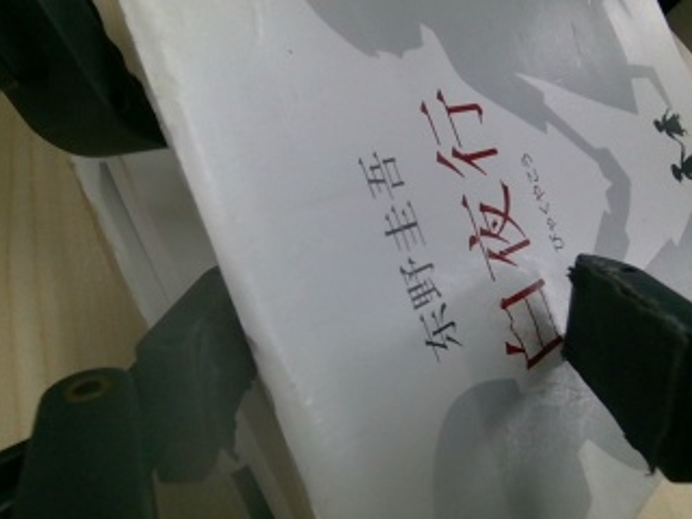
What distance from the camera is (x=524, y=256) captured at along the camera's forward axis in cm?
9.4

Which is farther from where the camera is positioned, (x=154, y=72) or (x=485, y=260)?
(x=485, y=260)

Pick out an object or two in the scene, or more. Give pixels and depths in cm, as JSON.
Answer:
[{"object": "white cover", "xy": [435, 217], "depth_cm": 8.5}]

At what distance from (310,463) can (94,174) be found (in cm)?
11.1

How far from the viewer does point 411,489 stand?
0.074 m

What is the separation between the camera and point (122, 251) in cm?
12.9

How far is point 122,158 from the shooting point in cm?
14.3

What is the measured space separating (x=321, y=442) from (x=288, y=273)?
0.99 inches

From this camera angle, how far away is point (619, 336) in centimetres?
7.7

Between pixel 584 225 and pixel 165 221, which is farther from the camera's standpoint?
pixel 165 221

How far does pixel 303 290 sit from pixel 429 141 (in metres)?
0.038

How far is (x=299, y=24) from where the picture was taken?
0.078 metres

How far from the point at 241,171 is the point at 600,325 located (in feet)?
0.221

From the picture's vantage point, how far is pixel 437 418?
0.078 meters

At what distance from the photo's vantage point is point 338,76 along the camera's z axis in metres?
0.080

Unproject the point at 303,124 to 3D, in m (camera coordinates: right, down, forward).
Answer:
(-0.007, -0.022, 0.076)

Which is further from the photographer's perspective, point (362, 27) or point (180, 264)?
point (180, 264)

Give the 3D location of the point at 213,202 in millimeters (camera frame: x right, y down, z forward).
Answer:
(-18, -8, 67)
